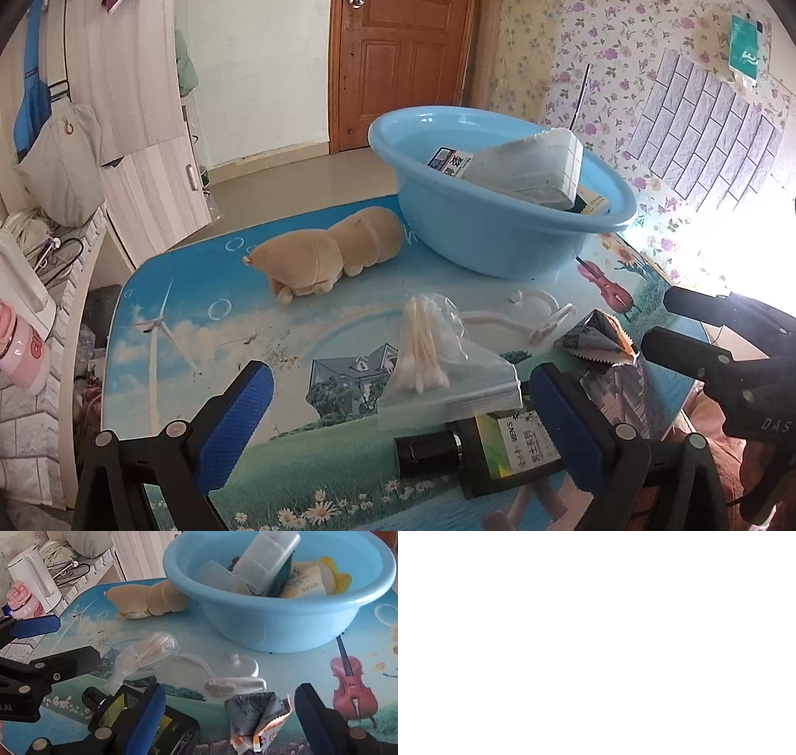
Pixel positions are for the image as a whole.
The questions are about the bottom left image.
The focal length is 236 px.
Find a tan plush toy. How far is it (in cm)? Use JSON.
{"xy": [147, 601], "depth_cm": 29.0}
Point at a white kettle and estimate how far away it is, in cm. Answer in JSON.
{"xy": [36, 582], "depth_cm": 52.4}
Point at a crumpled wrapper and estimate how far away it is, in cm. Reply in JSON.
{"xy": [258, 720], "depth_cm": 16.1}
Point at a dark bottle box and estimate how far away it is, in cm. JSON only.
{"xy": [176, 741], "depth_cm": 15.4}
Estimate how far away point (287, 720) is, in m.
0.183
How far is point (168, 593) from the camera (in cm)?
28.2
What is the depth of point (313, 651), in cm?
23.7
